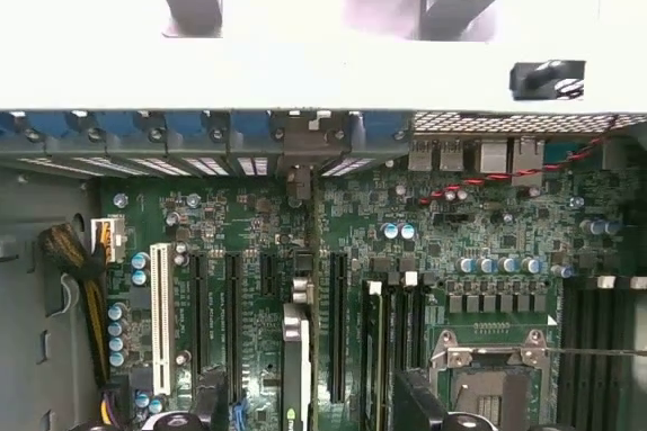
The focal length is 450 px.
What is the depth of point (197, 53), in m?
0.106
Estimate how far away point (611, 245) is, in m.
0.269
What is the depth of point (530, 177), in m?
0.234
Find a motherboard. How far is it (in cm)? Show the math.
Position in the image: (417, 266)
Edge pixels: (110, 335), (562, 310)
Size in pixels = sqrt((562 - 110)**2 + (335 - 310)**2) = 453 px
Actual size ~ 27.2 cm
Depth = focal length * actual size / size in pixels = 450 * 27.2 / 453 = 27.0 cm
